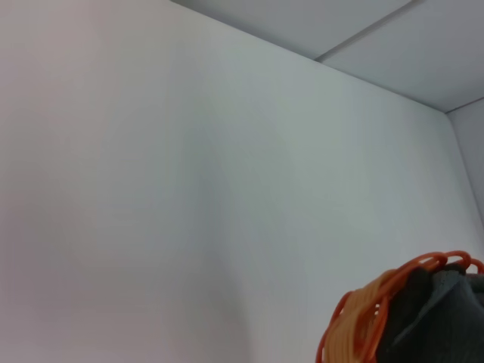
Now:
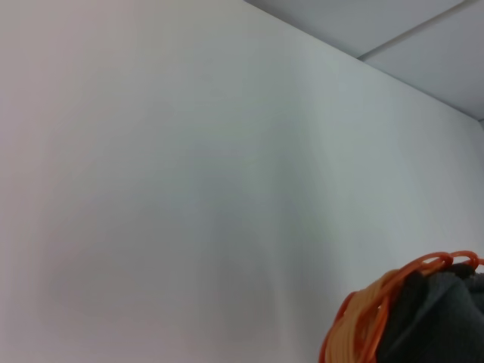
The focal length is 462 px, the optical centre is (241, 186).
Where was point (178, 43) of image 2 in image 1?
[114, 58]
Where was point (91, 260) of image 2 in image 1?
[19, 298]
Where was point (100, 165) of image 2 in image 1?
[26, 195]
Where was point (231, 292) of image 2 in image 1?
[179, 316]
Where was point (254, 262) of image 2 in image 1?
[205, 281]
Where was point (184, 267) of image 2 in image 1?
[126, 295]
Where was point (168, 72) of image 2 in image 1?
[103, 89]
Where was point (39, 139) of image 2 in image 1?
out of view
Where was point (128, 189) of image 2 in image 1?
[59, 218]
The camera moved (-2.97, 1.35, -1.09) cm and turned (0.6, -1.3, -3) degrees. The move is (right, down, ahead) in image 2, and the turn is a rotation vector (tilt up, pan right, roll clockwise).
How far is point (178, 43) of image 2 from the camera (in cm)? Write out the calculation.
In image 1: (114, 58)
Lens distortion: small
Without the rotation = (114, 58) rotated by (-0.6, 1.3, 3) degrees = (132, 58)
Parallax in x = 132 - 178 = -46 px
Pixels from centre = 132 - 241 = -109 px
Depth = (focal length * move right - pixels from centre * move ahead) / parallax = (462 * (-2.97) - (-109) * (-1.09)) / (-46) = (-1372.14 - 118.81) / (-46) = -1490.95 / (-46) = 32.4 cm
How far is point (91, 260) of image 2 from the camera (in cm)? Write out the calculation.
In image 1: (19, 298)
Lens distortion: small
Without the rotation = (19, 298) rotated by (-0.6, 1.3, 3) degrees = (26, 290)
Parallax in x = 26 - 91 = -65 px
Pixels from centre = 26 - 241 = -215 px
Depth = (focal length * move right - pixels from centre * move ahead) / parallax = (462 * (-2.97) - (-215) * (-1.09)) / (-65) = (-1372.14 - 234.35) / (-65) = -1606.49 / (-65) = 24.7 cm
